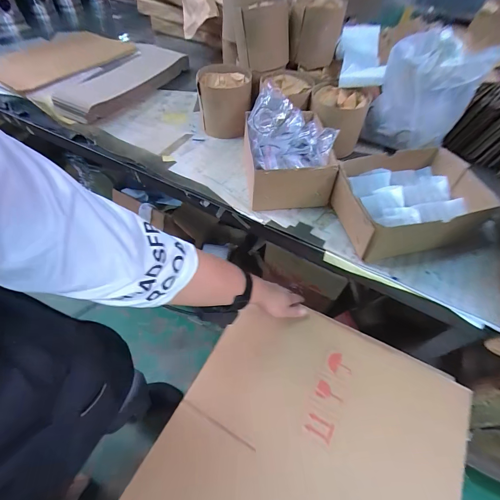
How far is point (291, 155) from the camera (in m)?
0.48
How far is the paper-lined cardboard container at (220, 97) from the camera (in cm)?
67.5
